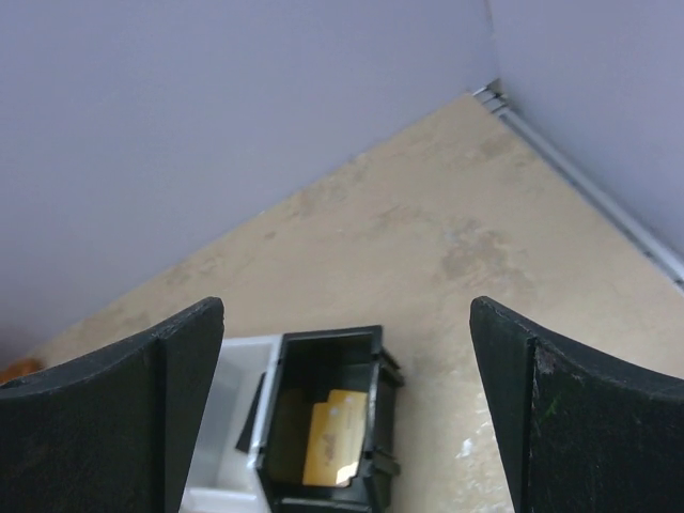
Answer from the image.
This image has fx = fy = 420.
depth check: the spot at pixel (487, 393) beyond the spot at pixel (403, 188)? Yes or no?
no

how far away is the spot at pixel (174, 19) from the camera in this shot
Its depth is about 52.0 centimeters.

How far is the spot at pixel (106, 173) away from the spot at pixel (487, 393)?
approx 67.2 centimeters

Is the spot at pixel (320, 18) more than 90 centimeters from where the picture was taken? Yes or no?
no

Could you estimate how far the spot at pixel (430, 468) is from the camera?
Its depth is about 40.5 centimeters.

